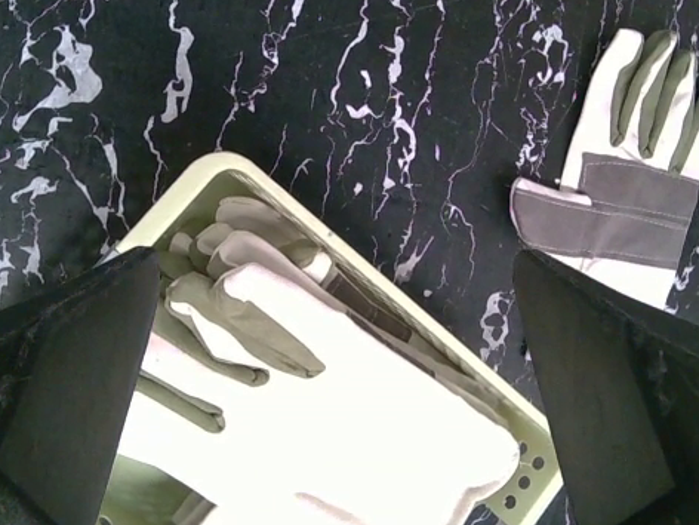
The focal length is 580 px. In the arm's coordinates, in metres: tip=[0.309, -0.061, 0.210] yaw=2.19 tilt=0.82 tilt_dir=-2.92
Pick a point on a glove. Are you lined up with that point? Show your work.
Glove: at (613, 223)
Where the gripper would land, going straight down: (215, 183)
Offset right in the image ~ 0.298 m
Offset up in the image ~ -0.044 m
Image right, in the arm's axes = (cos(yaw), sin(yaw)) = (cos(2.19), sin(2.19)) = (-0.580, 0.814)
Image up, in the arm's axes = (-sin(yaw), cos(yaw)) = (-0.814, -0.580)
Move = offset right * image right + offset up * image up = 0.298 * (-0.580, 0.814) + (-0.044) * (-0.814, -0.580) = (-0.137, 0.268) m
New position = tip + move = (0.309, -0.061) + (-0.137, 0.268) = (0.172, 0.207) m
Length of the move = sqrt((-0.137)**2 + 0.268**2) = 0.301 m
Lined up (within 0.02 m)? 0.301 >= 0.02, so no
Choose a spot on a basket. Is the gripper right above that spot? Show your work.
Basket: at (144, 497)
Where the gripper would land, going straight down: (215, 183)
Offset right in the image ~ -0.042 m
Offset up in the image ~ -0.181 m
Image right, in the arm's axes = (cos(yaw), sin(yaw)) = (cos(2.19), sin(2.19)) = (-0.580, 0.814)
Image up, in the arm's axes = (-sin(yaw), cos(yaw)) = (-0.814, -0.580)
Move = offset right * image right + offset up * image up = -0.042 * (-0.580, 0.814) + (-0.181) * (-0.814, -0.580) = (0.172, 0.071) m
New position = tip + move = (0.309, -0.061) + (0.172, 0.071) = (0.481, 0.010) m
Length of the move = sqrt(0.172**2 + 0.071**2) = 0.186 m
Lined up (within 0.02 m)? 0.186 >= 0.02, so no
